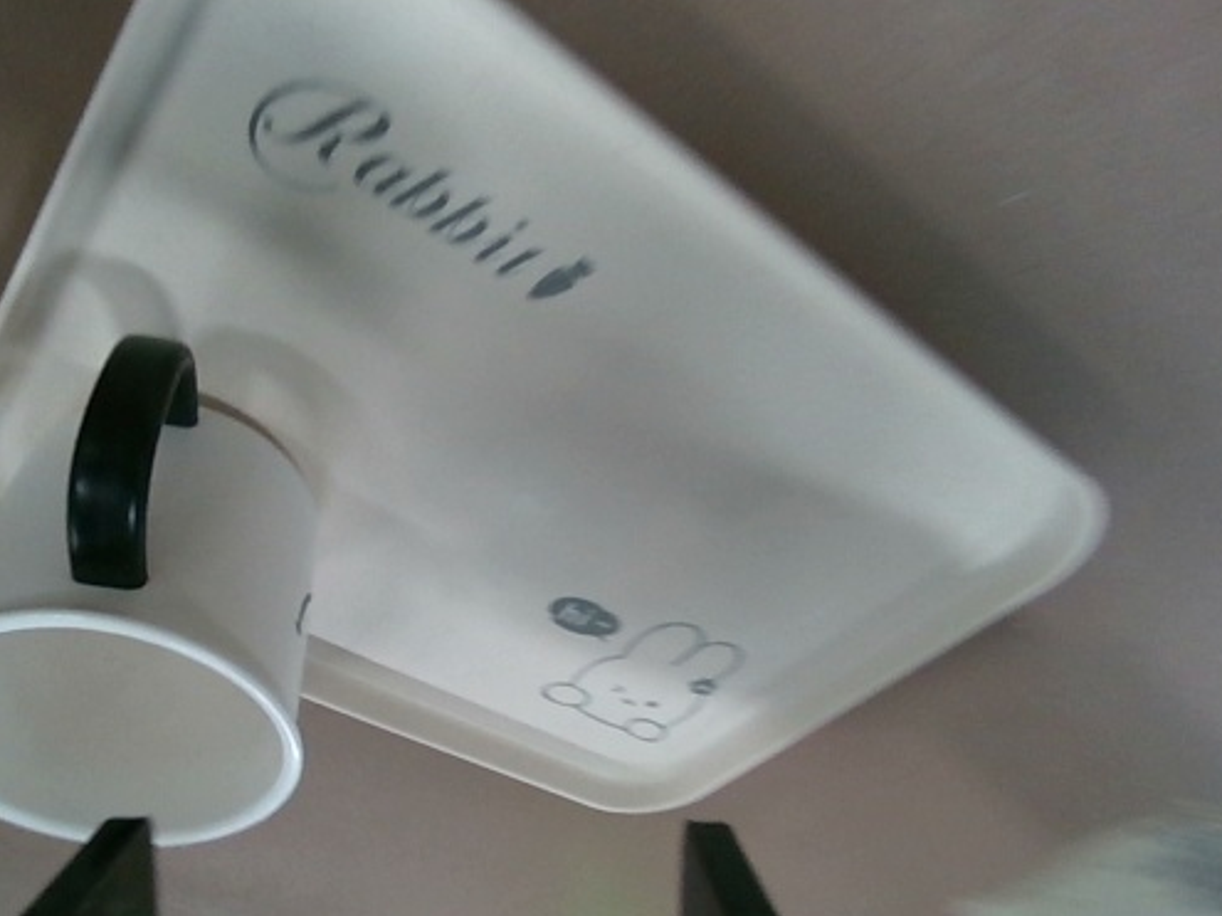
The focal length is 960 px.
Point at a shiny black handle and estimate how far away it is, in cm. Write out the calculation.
Position in the image: (141, 393)
Edge pixels: (87, 584), (164, 339)
Apparent size = √((164 − 87)² + (584 − 339)²) = 257 px
Actual size ≈ 5.7 cm
Depth = focal length × actual size ÷ apparent size = 960 × 5.7 ÷ 257 = 21.3 cm
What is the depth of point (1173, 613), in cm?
33.7
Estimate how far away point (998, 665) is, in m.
0.36
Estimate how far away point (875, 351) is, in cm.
25.7
